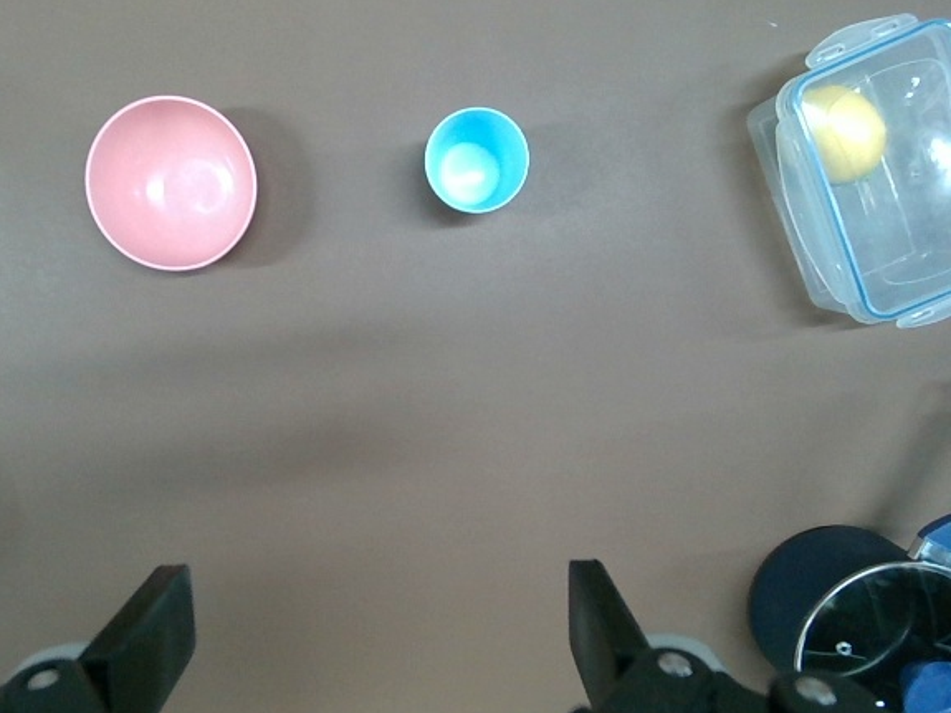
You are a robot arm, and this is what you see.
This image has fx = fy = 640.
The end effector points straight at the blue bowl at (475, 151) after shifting 0.056 m right and 0.171 m up.
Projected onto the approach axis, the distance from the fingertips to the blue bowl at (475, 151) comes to 0.397 m.
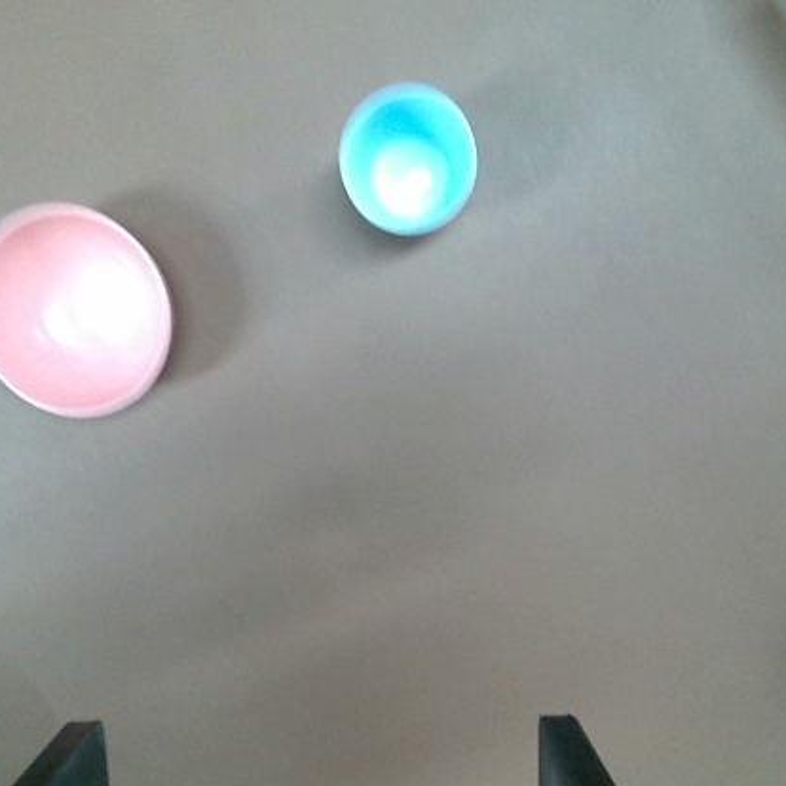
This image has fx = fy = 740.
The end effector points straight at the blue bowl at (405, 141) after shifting 0.034 m right and 0.228 m up.
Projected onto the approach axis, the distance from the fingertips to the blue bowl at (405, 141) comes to 0.339 m.
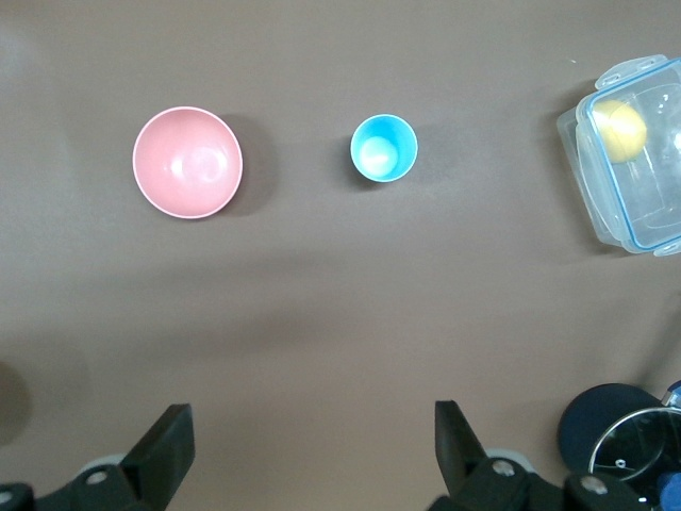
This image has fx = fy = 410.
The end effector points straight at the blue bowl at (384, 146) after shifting 0.069 m right and 0.160 m up.
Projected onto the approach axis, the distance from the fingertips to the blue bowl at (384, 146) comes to 0.398 m.
